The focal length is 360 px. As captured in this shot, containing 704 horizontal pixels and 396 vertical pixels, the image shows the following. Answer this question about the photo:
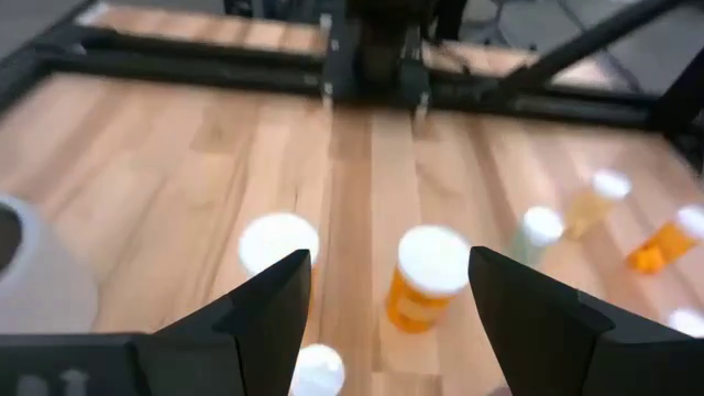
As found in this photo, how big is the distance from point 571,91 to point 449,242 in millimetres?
366

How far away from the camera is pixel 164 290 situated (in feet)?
0.792

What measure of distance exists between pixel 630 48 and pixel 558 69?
295.3cm

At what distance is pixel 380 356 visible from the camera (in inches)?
8.93

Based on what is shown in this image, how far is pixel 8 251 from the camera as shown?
0.585 feet

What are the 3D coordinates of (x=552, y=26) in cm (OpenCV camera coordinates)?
(146.3, -129.3, 261.3)

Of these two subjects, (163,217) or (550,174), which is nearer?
(163,217)

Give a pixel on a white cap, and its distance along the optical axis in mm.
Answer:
(278,242), 199 mm

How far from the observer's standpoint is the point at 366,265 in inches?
10.68

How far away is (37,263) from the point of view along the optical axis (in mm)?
178

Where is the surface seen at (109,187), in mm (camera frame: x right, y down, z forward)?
(-206, -12, 296)

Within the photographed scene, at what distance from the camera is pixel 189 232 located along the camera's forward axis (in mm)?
275

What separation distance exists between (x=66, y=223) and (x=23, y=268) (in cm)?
11.6

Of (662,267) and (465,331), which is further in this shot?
(662,267)

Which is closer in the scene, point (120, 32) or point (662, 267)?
point (662, 267)

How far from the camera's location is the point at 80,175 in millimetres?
302

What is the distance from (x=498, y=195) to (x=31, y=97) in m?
0.483

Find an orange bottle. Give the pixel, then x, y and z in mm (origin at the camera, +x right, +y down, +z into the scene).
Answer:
(427,279), at (39, 43, 194)

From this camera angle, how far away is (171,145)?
33.8 cm
